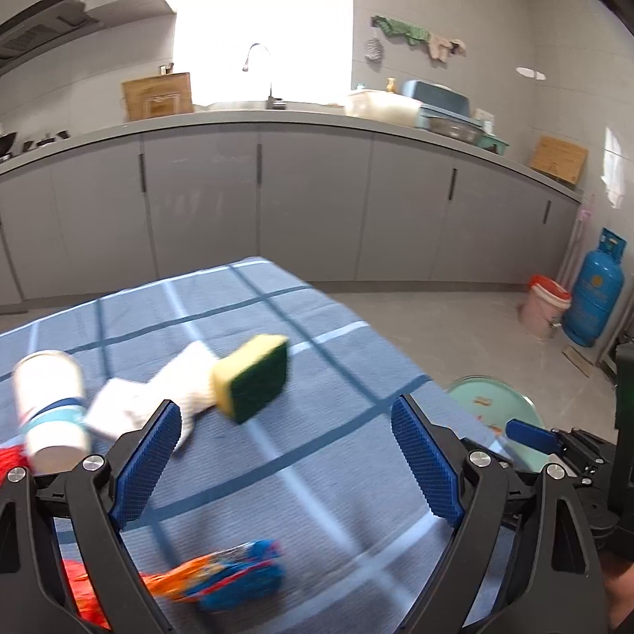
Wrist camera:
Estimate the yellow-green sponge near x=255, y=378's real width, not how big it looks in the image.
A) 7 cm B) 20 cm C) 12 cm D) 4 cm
A) 7 cm
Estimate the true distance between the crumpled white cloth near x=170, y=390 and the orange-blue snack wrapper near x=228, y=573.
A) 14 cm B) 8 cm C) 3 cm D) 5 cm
A) 14 cm
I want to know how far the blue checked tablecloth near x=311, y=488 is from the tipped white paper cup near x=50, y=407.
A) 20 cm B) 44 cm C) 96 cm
A) 20 cm
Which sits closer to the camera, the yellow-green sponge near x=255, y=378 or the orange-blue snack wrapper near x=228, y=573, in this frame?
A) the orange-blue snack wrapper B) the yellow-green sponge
A) the orange-blue snack wrapper
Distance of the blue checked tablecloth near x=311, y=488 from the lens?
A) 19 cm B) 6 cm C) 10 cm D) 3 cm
A) 19 cm
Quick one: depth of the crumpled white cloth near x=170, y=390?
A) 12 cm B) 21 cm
B) 21 cm
